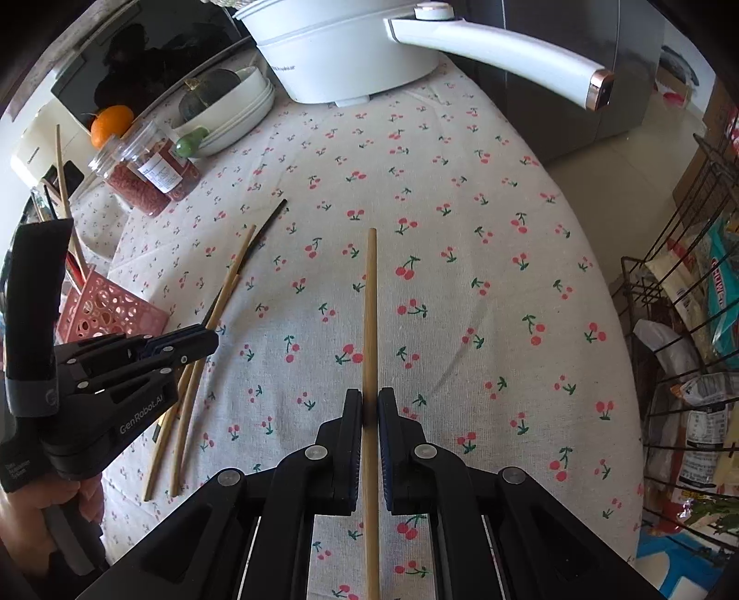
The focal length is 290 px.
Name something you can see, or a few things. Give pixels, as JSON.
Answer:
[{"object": "orange", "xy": [110, 124]}, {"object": "white pot", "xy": [342, 55]}]

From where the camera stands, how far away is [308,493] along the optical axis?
6.4 centimetres

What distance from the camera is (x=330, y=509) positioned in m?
0.063

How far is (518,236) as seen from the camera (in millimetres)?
165

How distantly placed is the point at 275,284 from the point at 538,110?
0.538m

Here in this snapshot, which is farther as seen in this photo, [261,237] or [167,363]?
[261,237]

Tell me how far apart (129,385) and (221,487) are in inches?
3.53

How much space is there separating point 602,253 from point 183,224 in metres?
0.722

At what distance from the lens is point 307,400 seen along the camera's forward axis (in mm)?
166

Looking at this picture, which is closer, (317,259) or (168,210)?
(317,259)

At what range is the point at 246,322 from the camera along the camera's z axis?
0.649ft

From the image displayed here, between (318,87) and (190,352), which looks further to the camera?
(318,87)

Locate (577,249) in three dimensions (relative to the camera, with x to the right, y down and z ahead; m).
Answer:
(0.137, -0.050, 0.149)

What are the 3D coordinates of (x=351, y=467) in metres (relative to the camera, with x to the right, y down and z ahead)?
(-0.006, 0.040, 0.072)

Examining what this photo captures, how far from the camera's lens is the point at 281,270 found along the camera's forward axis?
0.206 metres

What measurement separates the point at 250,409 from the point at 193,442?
0.067 meters

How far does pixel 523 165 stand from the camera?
0.183 meters

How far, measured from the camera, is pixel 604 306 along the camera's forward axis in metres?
0.133
